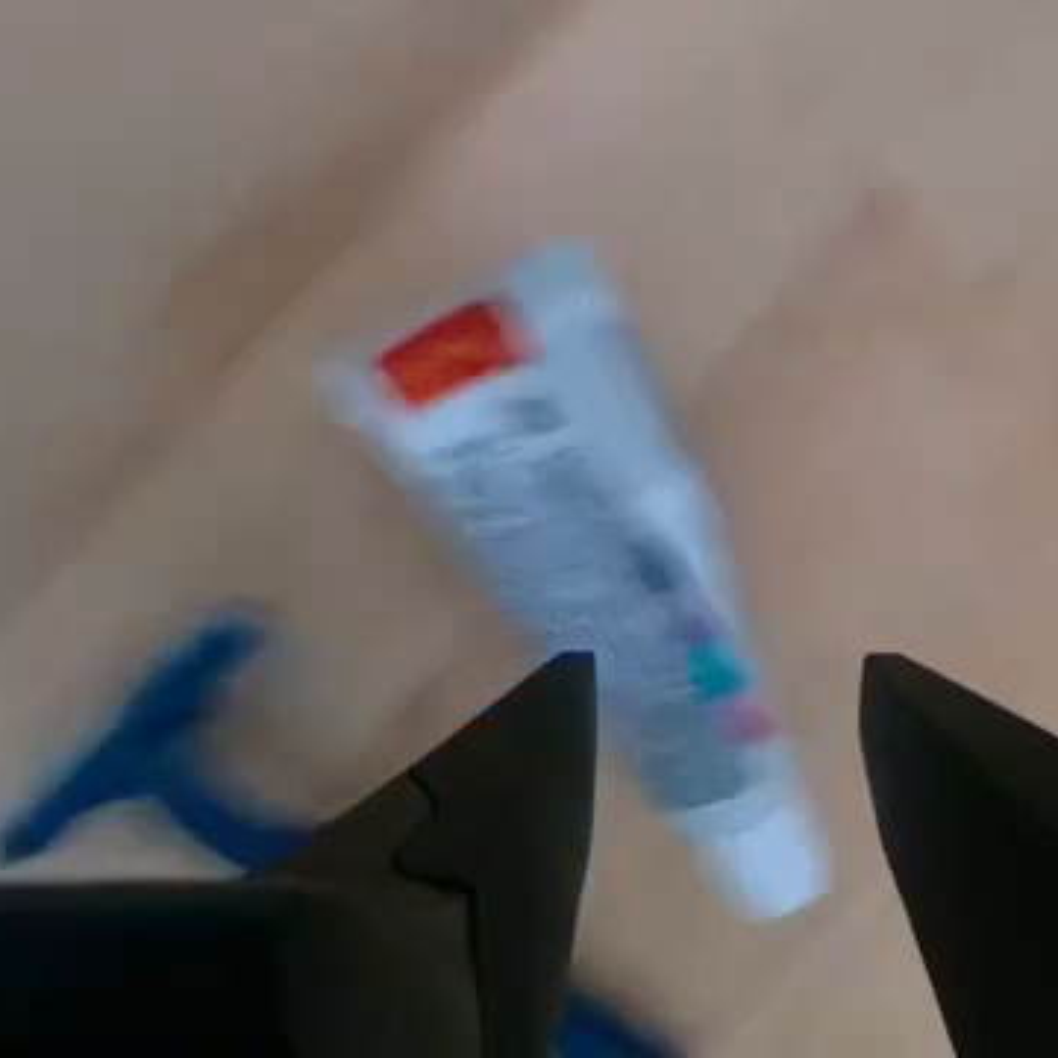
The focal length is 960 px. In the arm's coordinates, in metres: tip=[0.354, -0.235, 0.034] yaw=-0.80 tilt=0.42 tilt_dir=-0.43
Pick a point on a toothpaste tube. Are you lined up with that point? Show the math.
Toothpaste tube: pixel (603, 474)
Spot straight below the gripper: (656, 645)
Error right in the picture ≈ -0.007 m
Error up in the picture ≈ 0.024 m
Picture right, in the arm's axes = (cos(yaw), sin(yaw)) = (cos(-0.80), sin(-0.80)) = (0.697, -0.717)
Picture up, in the arm's axes = (-sin(yaw), cos(yaw)) = (0.717, 0.697)
Move = error right × picture right + error up × picture up = -0.007 × (0.697, -0.717) + 0.024 × (0.717, 0.697) = (0.012, 0.022) m
Target = tip + move = (0.354, -0.235) + (0.012, 0.022) = (0.366, -0.213) m
Length of the move = √(0.012² + 0.022²) = 0.025 m
Lined up (within 0.02 m)? 0.025 ≥ 0.02, so no
